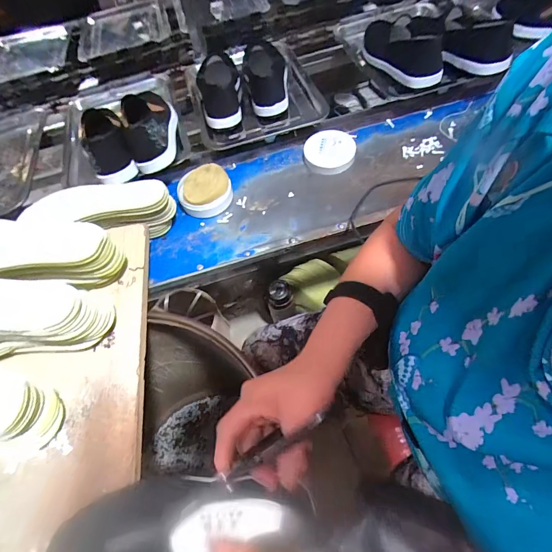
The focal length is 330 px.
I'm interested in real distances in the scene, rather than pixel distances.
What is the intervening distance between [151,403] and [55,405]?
628 millimetres

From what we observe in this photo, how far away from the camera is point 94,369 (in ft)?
1.478

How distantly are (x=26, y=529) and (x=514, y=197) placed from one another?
553 millimetres

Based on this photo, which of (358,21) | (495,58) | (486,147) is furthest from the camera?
(358,21)

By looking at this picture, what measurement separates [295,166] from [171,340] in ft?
1.443

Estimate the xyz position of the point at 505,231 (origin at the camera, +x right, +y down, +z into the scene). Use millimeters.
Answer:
(143, -28, 204)

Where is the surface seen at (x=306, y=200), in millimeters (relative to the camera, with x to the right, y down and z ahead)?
(59, -147, 635)

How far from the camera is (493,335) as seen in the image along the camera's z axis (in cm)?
21.9

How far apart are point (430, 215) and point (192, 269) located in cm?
40.8

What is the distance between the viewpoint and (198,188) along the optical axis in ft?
2.100

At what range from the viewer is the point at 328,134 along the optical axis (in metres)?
0.691

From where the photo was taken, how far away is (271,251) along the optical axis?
58.0 cm

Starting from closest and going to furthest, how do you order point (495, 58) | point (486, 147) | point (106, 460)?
point (486, 147) → point (106, 460) → point (495, 58)

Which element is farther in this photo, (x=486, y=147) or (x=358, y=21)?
(x=358, y=21)

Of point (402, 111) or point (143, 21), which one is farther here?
point (143, 21)

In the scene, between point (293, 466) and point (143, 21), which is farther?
point (143, 21)

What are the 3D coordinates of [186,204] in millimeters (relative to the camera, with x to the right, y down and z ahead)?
(-171, -137, 629)

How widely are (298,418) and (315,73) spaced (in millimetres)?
989

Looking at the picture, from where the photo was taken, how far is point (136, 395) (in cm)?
42.7

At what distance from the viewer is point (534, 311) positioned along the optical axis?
19.2 centimetres

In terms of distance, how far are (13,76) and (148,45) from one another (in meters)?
0.413

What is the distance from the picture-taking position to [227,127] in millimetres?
694

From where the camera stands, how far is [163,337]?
2.029 feet
